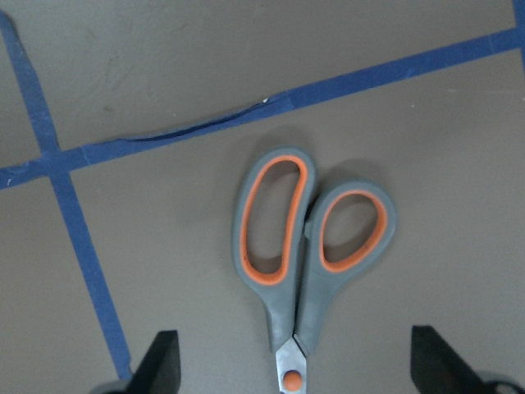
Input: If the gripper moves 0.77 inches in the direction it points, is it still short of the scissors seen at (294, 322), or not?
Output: Yes.
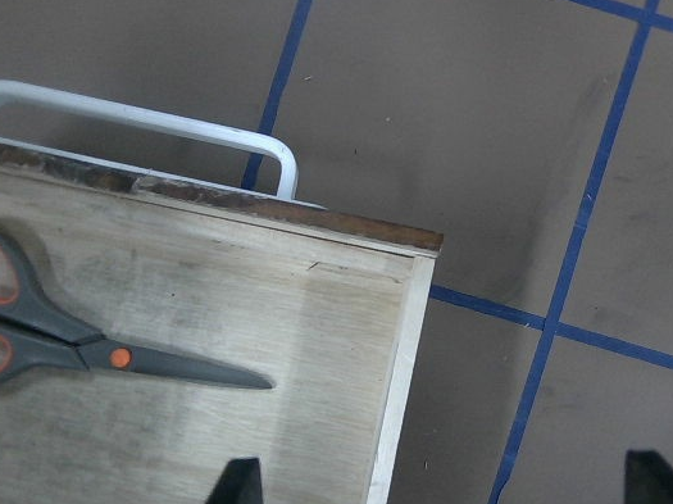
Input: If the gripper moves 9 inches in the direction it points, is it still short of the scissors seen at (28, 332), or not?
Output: No.
